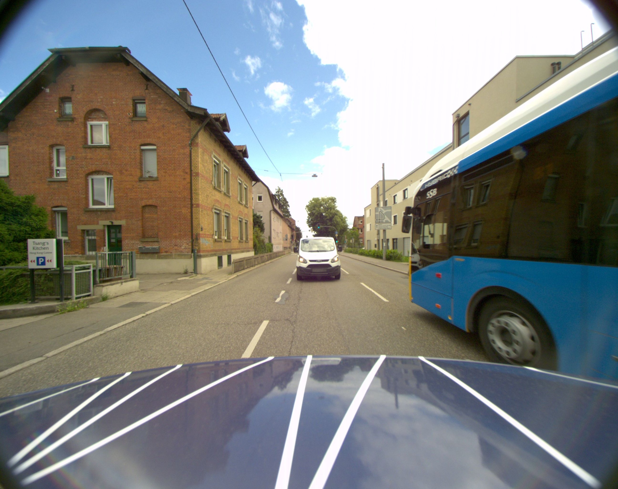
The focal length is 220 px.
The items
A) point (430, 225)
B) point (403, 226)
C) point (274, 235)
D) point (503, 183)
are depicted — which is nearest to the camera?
point (503, 183)

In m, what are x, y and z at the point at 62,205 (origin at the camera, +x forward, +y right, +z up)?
(11.73, -13.40, 2.21)

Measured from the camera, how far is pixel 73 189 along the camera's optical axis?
38.5 ft

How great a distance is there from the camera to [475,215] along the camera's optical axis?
2962 millimetres

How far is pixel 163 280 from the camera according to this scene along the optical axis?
1048cm

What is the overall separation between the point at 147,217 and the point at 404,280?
14.0 m

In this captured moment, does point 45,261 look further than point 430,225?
Yes

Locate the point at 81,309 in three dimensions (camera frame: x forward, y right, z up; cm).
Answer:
(572, -604, -163)

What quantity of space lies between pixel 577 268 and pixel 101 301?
9707 millimetres

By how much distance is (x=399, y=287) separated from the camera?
28.2ft

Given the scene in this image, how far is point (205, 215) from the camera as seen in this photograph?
1246cm

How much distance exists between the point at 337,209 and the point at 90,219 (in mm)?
63921

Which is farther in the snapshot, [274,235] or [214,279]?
[274,235]

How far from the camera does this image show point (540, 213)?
2.18 meters

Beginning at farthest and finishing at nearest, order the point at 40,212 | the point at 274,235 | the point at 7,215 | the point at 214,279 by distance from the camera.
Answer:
1. the point at 274,235
2. the point at 214,279
3. the point at 40,212
4. the point at 7,215

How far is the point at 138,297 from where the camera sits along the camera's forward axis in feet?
23.6

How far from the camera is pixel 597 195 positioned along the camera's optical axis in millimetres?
2258

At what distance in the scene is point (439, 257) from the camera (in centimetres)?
375

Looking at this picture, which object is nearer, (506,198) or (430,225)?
(506,198)

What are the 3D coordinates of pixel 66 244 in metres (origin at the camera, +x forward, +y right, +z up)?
(11.72, -13.17, 0.13)

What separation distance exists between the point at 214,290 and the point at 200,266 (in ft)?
12.6

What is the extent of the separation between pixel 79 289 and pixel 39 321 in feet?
3.22

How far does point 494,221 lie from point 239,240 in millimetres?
17524
